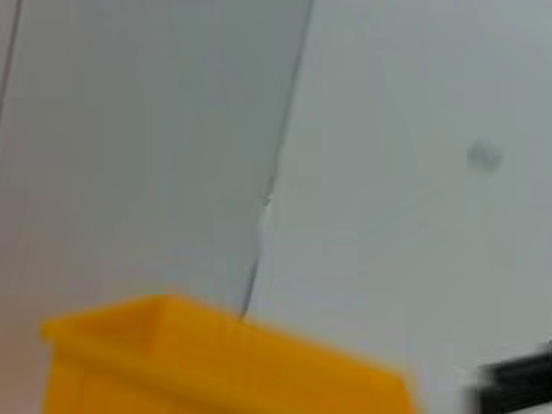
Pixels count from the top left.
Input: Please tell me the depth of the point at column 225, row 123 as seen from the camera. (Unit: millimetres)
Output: Somewhere near 816 mm.
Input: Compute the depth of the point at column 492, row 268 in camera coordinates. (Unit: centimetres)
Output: 86.1 cm.
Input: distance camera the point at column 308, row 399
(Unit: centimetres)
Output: About 59.8 cm.
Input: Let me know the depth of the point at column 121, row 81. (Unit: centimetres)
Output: Approximately 65.5 cm.
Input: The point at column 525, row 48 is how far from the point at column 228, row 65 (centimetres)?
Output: Straight line: 27.5 cm.
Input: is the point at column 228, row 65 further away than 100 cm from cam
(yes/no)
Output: No
